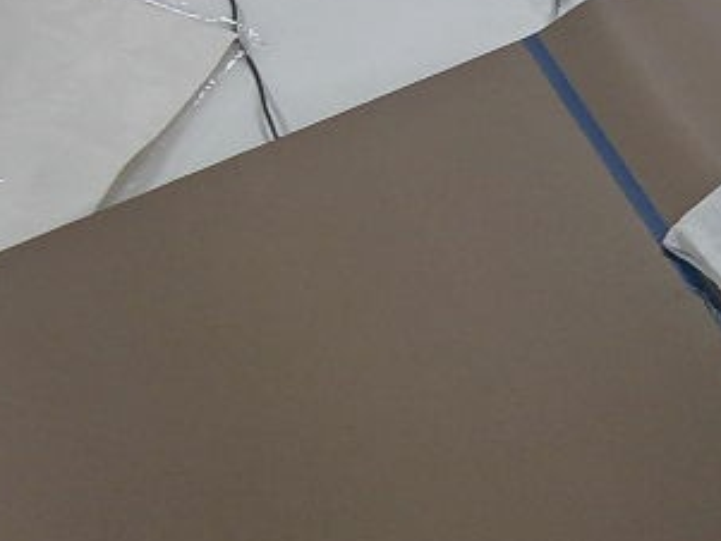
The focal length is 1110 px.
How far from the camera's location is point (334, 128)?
673 mm

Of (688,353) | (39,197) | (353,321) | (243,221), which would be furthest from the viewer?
(39,197)

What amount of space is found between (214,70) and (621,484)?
460 mm

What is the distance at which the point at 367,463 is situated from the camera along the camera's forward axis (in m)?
0.56

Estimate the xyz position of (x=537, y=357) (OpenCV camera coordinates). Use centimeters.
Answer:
(9.3, 4.6, 57.9)

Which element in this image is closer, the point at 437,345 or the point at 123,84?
the point at 437,345

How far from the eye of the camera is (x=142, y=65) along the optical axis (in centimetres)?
85.0

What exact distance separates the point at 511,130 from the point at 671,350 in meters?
0.17

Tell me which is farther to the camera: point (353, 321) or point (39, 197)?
point (39, 197)

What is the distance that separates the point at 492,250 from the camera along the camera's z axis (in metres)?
0.62

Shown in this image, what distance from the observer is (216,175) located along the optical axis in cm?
66.6

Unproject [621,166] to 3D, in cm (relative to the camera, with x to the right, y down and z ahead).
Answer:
(15.0, -6.0, 63.1)

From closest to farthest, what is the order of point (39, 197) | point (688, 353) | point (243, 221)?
point (688, 353)
point (243, 221)
point (39, 197)

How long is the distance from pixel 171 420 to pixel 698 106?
1.145ft

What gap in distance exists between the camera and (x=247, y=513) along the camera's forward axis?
55.9cm

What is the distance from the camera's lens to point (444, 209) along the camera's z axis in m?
0.63

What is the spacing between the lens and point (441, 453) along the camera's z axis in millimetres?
560

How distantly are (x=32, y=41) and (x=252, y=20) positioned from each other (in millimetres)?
166

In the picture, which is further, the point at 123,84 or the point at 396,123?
the point at 123,84

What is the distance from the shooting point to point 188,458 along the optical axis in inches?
22.78

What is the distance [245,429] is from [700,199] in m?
0.28

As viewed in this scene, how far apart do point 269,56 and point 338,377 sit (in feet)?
1.12

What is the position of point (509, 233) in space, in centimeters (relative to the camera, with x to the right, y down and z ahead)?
(8.3, -2.1, 61.9)
